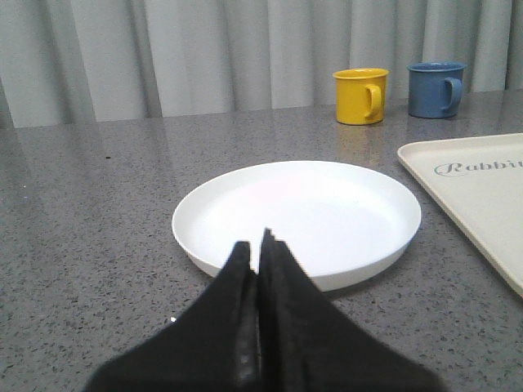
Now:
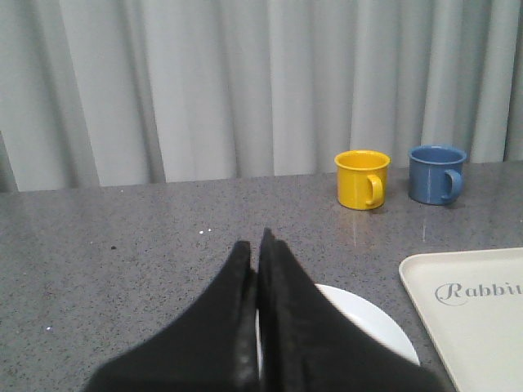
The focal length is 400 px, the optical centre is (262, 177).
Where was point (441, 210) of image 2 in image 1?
[442, 121]
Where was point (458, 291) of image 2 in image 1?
[458, 168]
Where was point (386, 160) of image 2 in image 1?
[385, 72]
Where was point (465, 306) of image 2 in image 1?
[465, 176]
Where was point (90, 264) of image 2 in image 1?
[84, 169]
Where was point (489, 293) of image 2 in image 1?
[490, 167]
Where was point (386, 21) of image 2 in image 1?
out of view
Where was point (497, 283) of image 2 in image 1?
[498, 161]
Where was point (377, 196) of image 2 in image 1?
[376, 105]
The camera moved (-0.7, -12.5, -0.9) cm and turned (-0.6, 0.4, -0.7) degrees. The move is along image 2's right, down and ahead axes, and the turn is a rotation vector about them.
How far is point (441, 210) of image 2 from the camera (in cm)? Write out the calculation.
Same point in image 1: (442, 121)
Lens distortion: small
Without the rotation = (442, 121) rotated by (0.6, -0.4, 0.7) degrees = (440, 119)
Disparity in y = 119 - 210 = -91 px
Pixels from centre = 119 - 177 = -58 px
Depth = (focal length * move down - pixels from centre * move ahead) / disparity = (400 * (-12.5) - (-58) * (-0.9)) / (-91) = (-5000 - 52.2) / (-91) = -5052.2 / (-91) = 55.5 cm
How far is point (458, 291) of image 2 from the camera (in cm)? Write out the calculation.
Same point in image 1: (458, 168)
Lens distortion: small
Without the rotation = (458, 168) rotated by (0.6, -0.4, 0.7) degrees = (455, 166)
Disparity in y = 166 - 291 = -125 px
Pixels from centre = 166 - 177 = -11 px
Depth = (focal length * move down - pixels from centre * move ahead) / disparity = (400 * (-12.5) - (-11) * (-0.9)) / (-125) = (-5000 - 9.9) / (-125) = -5009.9 / (-125) = 40.1 cm
